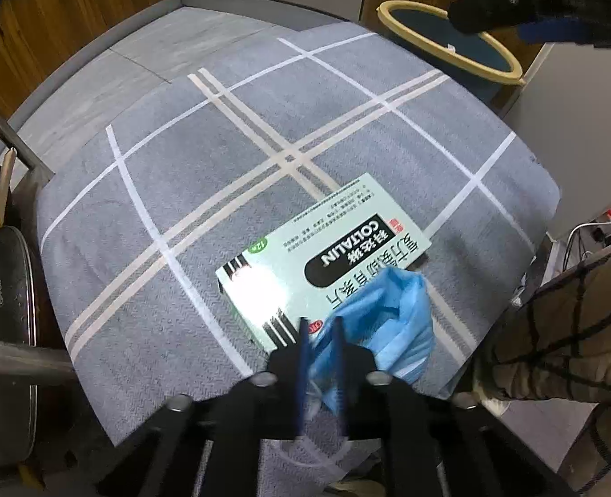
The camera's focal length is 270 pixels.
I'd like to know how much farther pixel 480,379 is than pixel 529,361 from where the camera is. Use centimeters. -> 9.9 centimetres
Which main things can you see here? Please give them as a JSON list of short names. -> ["medicine box", "crumpled blue item", "grey patterned surface", "black gripper", "bin with a yellowish rim"]
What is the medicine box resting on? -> the grey patterned surface
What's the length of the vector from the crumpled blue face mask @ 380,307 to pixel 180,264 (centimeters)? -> 13.7 centimetres
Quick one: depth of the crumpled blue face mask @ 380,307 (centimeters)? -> 12.2 centimetres
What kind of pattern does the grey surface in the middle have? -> crossing pale lines, like a plaid
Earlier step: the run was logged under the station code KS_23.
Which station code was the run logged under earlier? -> The run was logged under station code KS_23.
